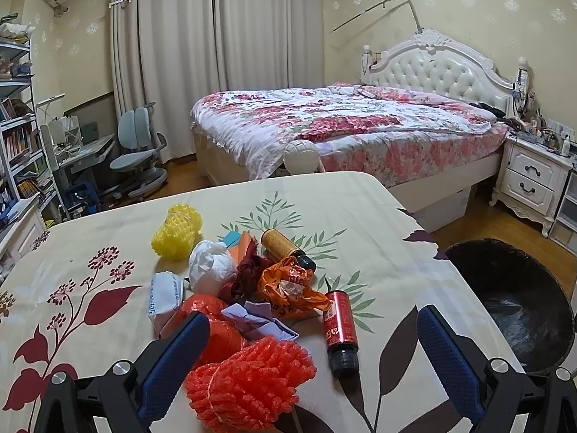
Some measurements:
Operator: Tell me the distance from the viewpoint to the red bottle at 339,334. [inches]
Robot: Approximately 7.2 inches
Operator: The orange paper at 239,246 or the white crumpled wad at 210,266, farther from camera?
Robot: The orange paper
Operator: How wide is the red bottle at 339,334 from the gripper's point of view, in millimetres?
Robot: Approximately 23 millimetres
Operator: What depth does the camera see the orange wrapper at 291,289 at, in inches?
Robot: Approximately 7.9 inches
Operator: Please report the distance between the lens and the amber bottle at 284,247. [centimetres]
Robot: Approximately 26.7 centimetres
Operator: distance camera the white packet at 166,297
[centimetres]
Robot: Approximately 21.1 centimetres
